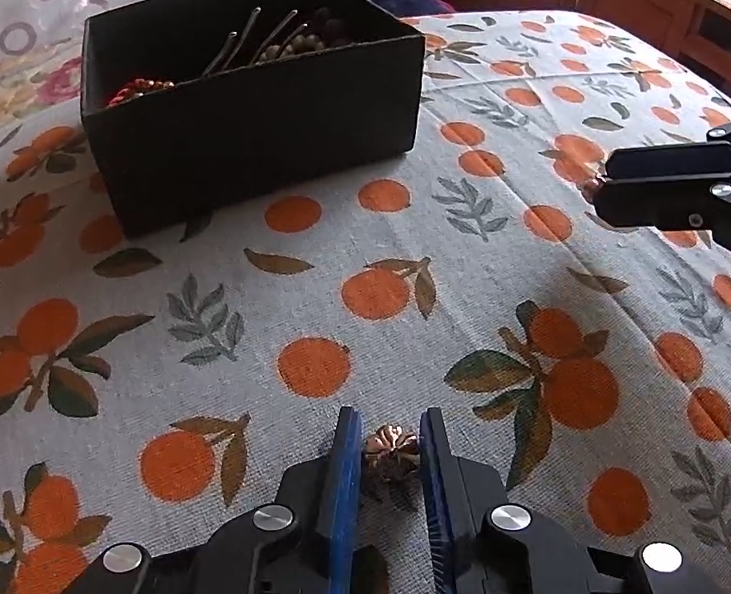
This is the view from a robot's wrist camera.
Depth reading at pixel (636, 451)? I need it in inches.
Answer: 5.0 inches.
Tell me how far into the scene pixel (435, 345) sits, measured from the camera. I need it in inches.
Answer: 5.9 inches.
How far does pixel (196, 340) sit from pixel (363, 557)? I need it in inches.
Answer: 3.2 inches.
